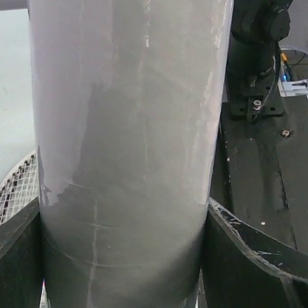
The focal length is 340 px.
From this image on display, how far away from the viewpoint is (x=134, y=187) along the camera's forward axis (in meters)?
0.093

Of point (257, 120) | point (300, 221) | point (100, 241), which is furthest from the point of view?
point (257, 120)

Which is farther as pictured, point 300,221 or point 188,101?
point 300,221

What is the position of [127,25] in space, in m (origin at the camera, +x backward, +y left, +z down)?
(-0.079, 0.006, -0.030)

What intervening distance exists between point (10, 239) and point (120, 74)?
0.167ft

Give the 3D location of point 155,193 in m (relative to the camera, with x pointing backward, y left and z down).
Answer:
(-0.095, 0.000, 0.011)

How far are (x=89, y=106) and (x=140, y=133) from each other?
0.049 feet

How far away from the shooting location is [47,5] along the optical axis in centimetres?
8.3

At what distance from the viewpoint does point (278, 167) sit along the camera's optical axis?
1.363ft

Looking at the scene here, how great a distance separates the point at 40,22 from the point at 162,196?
57mm

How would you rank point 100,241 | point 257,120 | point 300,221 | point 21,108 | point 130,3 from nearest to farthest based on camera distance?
point 130,3 → point 100,241 → point 300,221 → point 257,120 → point 21,108

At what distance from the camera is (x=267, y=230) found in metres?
0.370

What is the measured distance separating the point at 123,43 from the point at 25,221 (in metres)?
0.059

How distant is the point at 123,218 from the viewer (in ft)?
0.314

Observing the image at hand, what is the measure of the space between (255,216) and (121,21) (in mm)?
339

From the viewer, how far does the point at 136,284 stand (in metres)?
0.104

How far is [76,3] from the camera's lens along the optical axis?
7.9 centimetres

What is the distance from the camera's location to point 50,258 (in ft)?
0.351

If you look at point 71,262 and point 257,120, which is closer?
point 71,262

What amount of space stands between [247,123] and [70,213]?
393mm

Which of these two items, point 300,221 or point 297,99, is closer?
point 300,221

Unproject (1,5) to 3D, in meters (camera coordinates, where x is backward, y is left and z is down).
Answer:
(-0.766, 0.356, -0.346)

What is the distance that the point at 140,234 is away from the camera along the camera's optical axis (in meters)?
0.098
